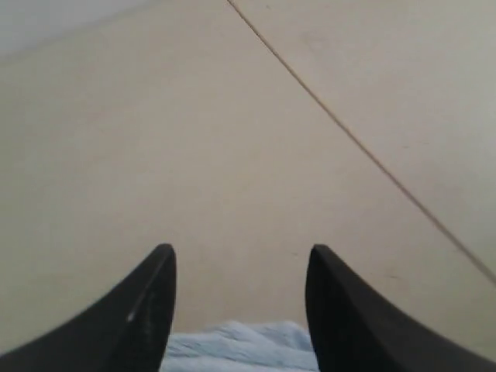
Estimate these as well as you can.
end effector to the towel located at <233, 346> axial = 0.125 metres
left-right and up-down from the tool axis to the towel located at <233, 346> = left by 0.008 metres, down by 0.154 metres
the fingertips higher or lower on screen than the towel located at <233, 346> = higher
